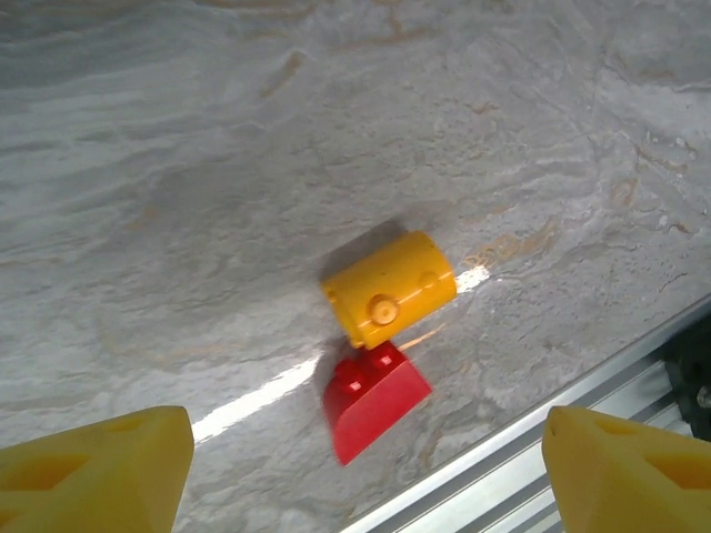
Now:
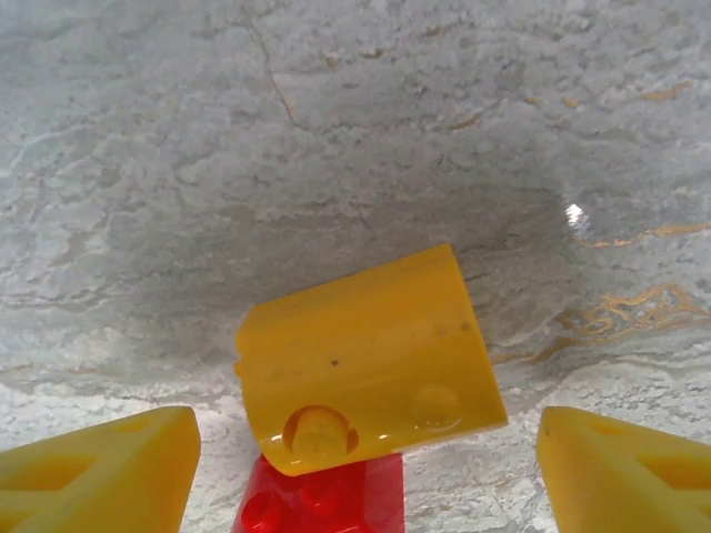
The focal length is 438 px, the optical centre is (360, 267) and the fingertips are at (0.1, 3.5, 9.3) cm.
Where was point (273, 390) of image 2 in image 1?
[357, 293]
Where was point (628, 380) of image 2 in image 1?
[504, 288]
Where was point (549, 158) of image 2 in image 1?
[441, 186]
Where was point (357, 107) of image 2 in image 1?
[361, 175]
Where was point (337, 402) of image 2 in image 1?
[388, 290]
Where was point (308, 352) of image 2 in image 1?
[369, 274]
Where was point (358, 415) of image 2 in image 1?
[398, 294]
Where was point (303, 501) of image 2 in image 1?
[374, 363]
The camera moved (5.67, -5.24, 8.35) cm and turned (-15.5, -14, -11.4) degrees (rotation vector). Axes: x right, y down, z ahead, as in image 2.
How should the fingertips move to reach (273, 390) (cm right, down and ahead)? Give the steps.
Same point in image 1: (357, 293)
Lens distortion: small
Without the rotation = (357, 293) rotated by (15.5, 14, 11.4) degrees = (474, 182)
Disparity in y = 182 − 390 = -208 px
Pixels from centre = 182 − 267 = -85 px
Depth = (focal length × move down − pixels from centre × move ahead) ÷ disparity = (438 × (-5.24) − (-85) × 8.35) ÷ (-208) = (-2295.12 − (-709.75)) ÷ (-208) = -1585.37 ÷ (-208) = 7.6 cm
Right of the camera = (x − centre x) × depth ÷ focal length = (273 − 360) × 7.6 ÷ 438 = -1.5 cm
Down from the camera = (y − centre y) × depth ÷ focal length = (390 − 267) × 7.6 ÷ 438 = 2.1 cm
Offset = (right, down, depth) − fingertips = (-1.5, 2.1, 7.6) − (0.1, 3.5, 9.3) = (-1.6, -1.4, -1.7) cm
If I closed now, would that point be between the fingertips? no
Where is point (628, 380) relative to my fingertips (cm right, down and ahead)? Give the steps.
Same point in image 1: (504, 288)
Lens distortion: small
Without the rotation = (504, 288) rotated by (15.5, 14, 11.4) degrees = (643, 208)
Disparity in y = 208 − 380 = -172 px
Pixels from centre = 208 − 267 = -59 px
Depth = (focal length × move down − pixels from centre × move ahead) ÷ disparity = (438 × (-5.24) − (-59) × 8.35) ÷ (-172) = (-2295.12 − (-492.65)) ÷ (-172) = -1802.47 ÷ (-172) = 10.5 cm
Right of the camera = (x − centre x) × depth ÷ focal length = (628 − 360) × 10.5 ÷ 438 = 6.4 cm
Down from the camera = (y − centre y) × depth ÷ focal length = (380 − 267) × 10.5 ÷ 438 = 2.7 cm
Offset = (right, down, depth) − fingertips = (6.4, 2.7, 10.5) − (0.1, 3.5, 9.3) = (6.3, -0.8, 1.2) cm
If I closed now, would that point be between the fingertips? no
